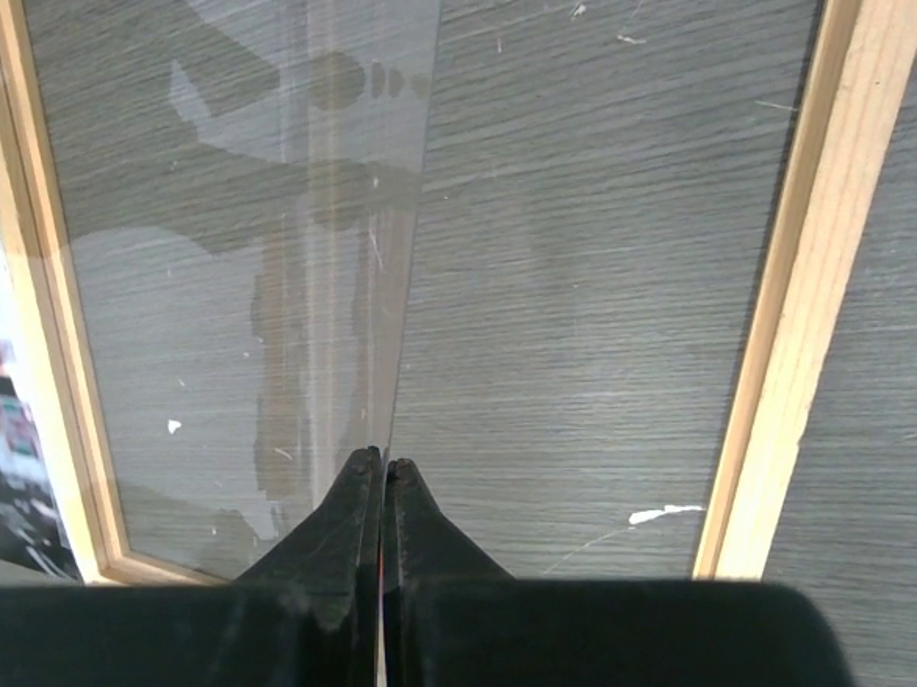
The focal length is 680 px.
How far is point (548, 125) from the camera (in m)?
0.221
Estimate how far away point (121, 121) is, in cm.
28.4
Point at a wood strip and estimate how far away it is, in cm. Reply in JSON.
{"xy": [867, 39], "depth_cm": 16.8}
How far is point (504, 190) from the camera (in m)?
0.235
